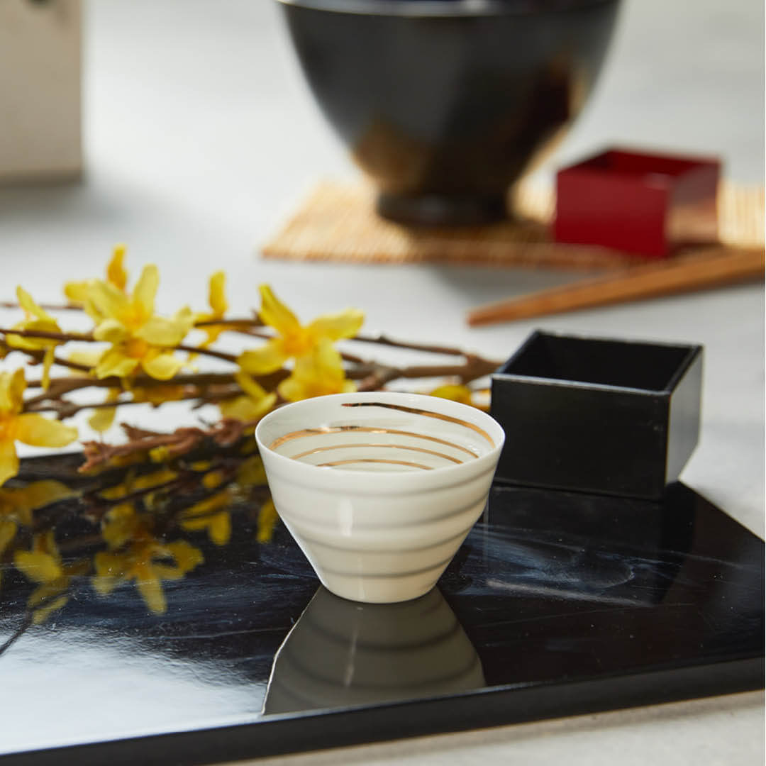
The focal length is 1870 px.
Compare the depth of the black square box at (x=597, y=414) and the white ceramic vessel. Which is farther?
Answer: The black square box is deeper.
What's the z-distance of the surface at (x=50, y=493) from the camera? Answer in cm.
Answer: Depth: 49.3 centimeters.
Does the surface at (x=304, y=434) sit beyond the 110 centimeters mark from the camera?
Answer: No.
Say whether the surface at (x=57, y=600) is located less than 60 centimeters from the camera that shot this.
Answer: Yes.
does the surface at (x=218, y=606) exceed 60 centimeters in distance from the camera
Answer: No.
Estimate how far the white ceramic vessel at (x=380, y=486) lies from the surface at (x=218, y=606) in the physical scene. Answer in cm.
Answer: The distance is about 5.5 centimeters.
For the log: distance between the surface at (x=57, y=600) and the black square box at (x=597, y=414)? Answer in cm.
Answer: Somewhere around 15.0 centimeters.
